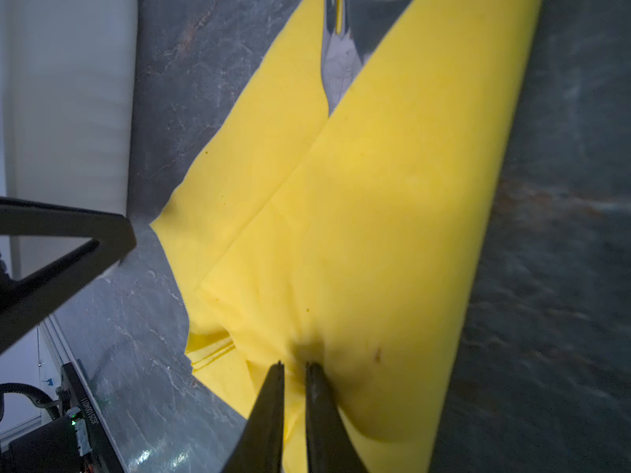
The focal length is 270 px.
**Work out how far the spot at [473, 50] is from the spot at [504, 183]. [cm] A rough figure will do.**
About 3 cm.

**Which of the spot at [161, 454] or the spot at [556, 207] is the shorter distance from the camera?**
The spot at [556, 207], it seems.

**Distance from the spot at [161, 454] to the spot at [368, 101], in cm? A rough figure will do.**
approx 26 cm

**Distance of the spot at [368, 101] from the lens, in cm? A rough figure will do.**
8 cm, roughly.

